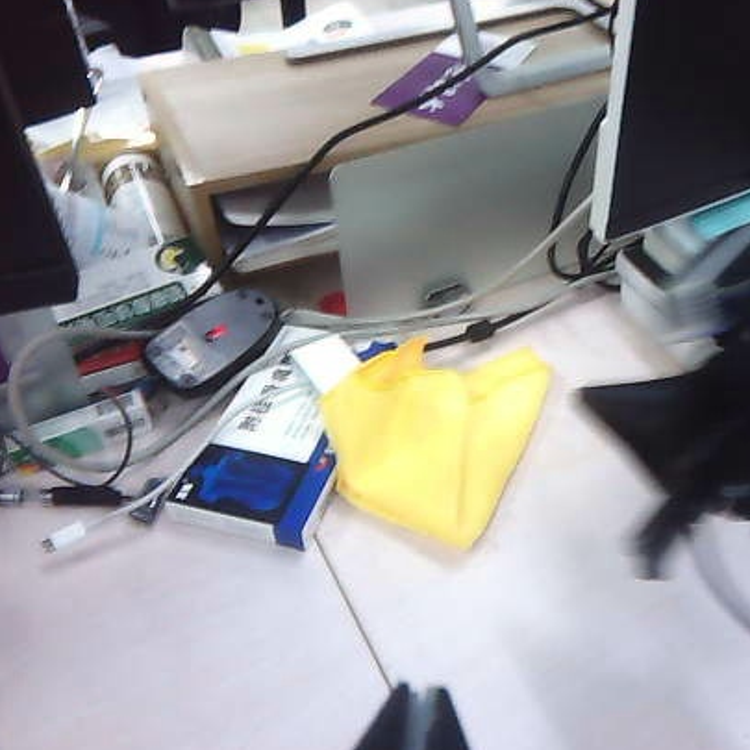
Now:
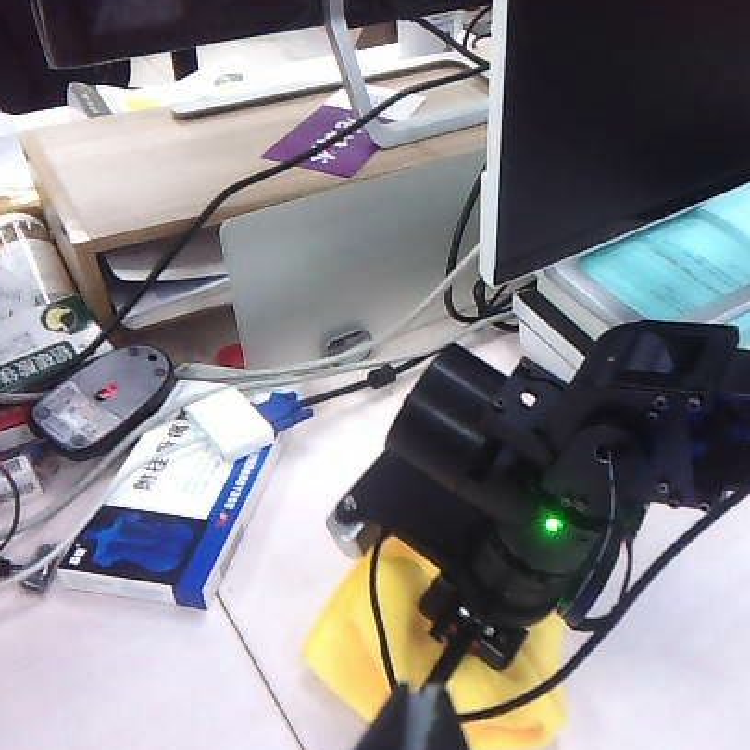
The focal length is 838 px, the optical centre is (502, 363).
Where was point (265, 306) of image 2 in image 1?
[370, 254]
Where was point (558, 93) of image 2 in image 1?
[688, 36]
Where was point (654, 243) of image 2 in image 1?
out of view
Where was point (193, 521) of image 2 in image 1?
[294, 464]
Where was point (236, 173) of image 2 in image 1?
[345, 119]
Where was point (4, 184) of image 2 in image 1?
[122, 126]
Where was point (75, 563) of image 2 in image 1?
[181, 498]
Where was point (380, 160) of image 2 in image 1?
[487, 109]
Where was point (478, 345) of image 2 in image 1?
[578, 303]
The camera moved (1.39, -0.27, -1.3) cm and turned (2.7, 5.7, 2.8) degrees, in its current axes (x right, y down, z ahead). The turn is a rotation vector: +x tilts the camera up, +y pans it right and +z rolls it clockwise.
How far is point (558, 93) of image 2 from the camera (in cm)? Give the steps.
In image 1: (688, 36)
Lens distortion: small
With the camera's turn undone = (688, 36) rotated by (-2.7, -5.7, -2.8) degrees = (585, 79)
Parallax in x = 585 - 558 = 27 px
Pixels from centre = 585 - 502 = 83 px
Depth = (focal length * move right - pixels from centre * move ahead) / parallax = (838 * 1.39 - 83 * (-1.3)) / 27 = (1164.82 - (-107.9)) / 27 = 1272.72 / 27 = 47.1 cm
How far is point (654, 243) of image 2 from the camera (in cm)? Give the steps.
In image 1: out of view, so can't triangulate
Depth ≈ 73.4 cm
